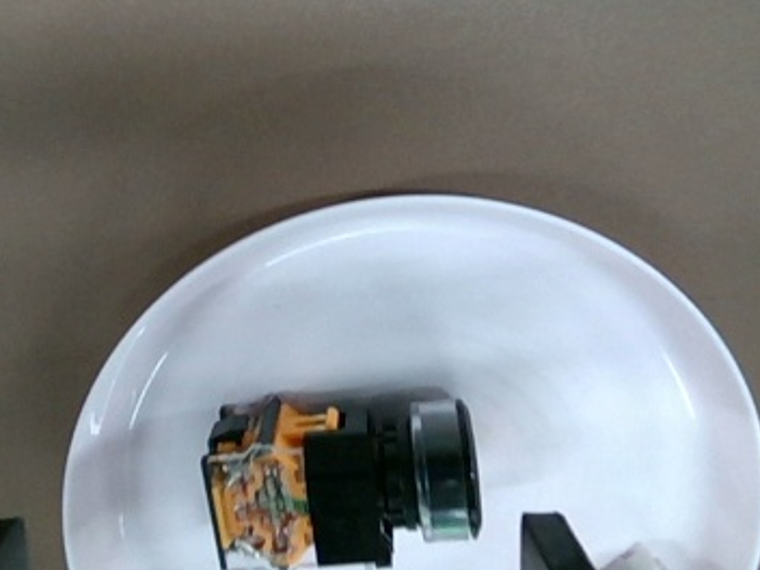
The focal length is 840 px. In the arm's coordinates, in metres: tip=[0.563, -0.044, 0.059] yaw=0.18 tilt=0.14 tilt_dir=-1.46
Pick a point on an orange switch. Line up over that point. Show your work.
Orange switch: pixel (335, 489)
Where the gripper would land: (288, 387)
Gap right in the image ≈ 0.013 m
Gap up in the image ≈ -0.014 m
Image right, in the arm's axes = (cos(yaw), sin(yaw)) = (cos(0.18), sin(0.18)) = (0.984, 0.179)
Image up, in the arm's axes = (-sin(yaw), cos(yaw)) = (-0.179, 0.984)
Move = gap right * image right + gap up * image up = 0.013 * (0.984, 0.179) + (-0.014) * (-0.179, 0.984) = (0.015, -0.011) m
Goal = tip + move = (0.563, -0.044) + (0.015, -0.011) = (0.578, -0.055) m
Length of the move = sqrt(0.015^2 + (-0.011)^2) = 0.019 m
Lined up before moving (within 0.02 m)? 0.019 < 0.02, so yes
